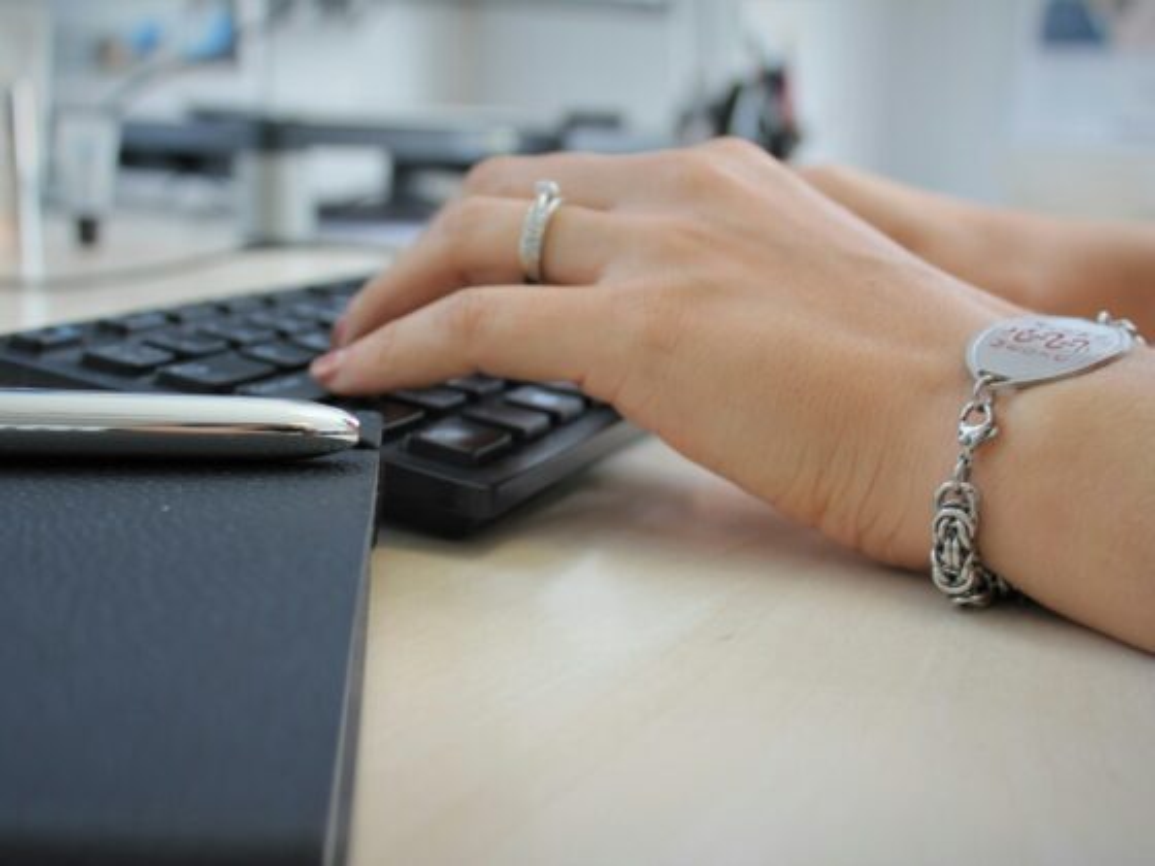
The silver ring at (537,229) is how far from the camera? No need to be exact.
0.34 m or so.
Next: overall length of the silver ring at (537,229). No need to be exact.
0.02 m, roughly.
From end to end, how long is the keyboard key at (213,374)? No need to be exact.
About 0.02 m, I think.
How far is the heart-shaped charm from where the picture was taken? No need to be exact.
The heart-shaped charm sits about 0.30 m away.
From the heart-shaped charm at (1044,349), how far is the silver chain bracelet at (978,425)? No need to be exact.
Approximately 0.02 m.
